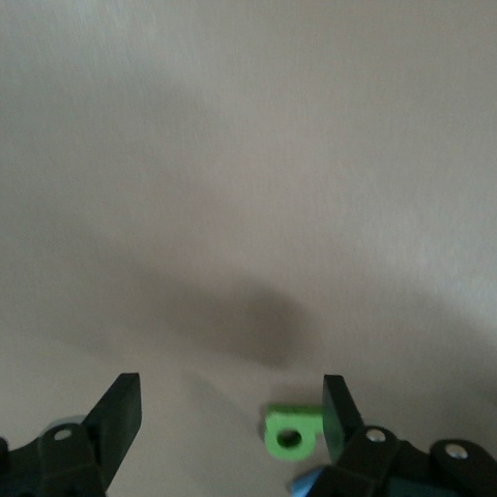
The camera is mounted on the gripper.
sideways alignment to the green p-shaped letter located at (290, 430)	right by 2.7 centimetres
forward gap from fingertips along the gripper's axis to the green p-shaped letter located at (290, 430)	2.4 centimetres
